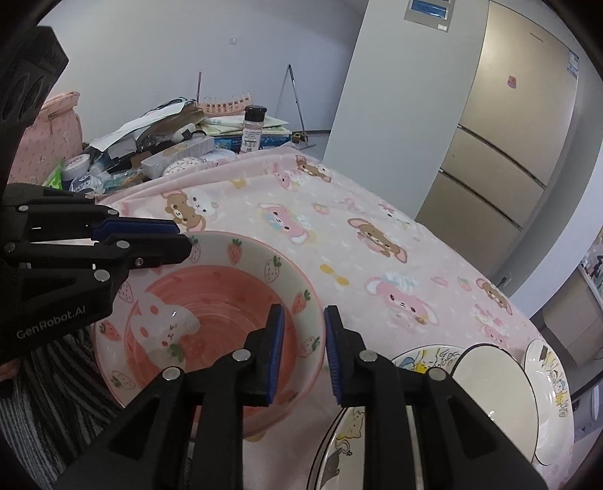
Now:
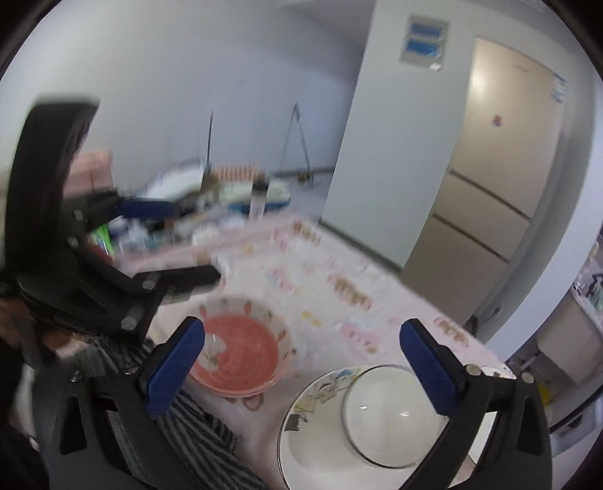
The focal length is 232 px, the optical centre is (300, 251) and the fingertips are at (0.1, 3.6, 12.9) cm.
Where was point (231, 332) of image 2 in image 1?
[208, 298]
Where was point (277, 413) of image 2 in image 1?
[297, 440]
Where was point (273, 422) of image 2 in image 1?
[290, 457]
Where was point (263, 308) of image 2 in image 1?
[263, 252]
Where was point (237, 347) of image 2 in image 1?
[219, 325]
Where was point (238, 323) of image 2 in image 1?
[219, 281]
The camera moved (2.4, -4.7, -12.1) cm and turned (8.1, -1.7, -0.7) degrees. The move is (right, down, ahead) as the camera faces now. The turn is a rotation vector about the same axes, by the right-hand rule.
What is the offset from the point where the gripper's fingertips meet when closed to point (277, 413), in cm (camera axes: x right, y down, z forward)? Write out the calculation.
Match in image 1: (297, 440)
Lens distortion: large, but it mostly cancels out here
Without the rotation = (297, 440) rotated by (-8.1, 1.7, 0.7) degrees = (301, 502)
Shift in y = 502 − 413 = 89 px
Pixels from centre = 502 − 251 = 251 px
Depth = (focal length × move down − pixels from centre × move ahead) ÷ shift = (232 × (-4.7) − 251 × (-12.1)) ÷ 89 = (-1090.4 − (-3037.1)) ÷ 89 = 1946.7 ÷ 89 = 21.9 cm
Right of the camera ≈ -2.6 cm
Down from the camera ≈ 18.7 cm
Offset = (right, down, depth) − fingertips = (-2.6, 18.7, 21.9) − (0.1, 3.6, 12.9) = (-2.7, 15.1, 9.0) cm
Between the fingers? no
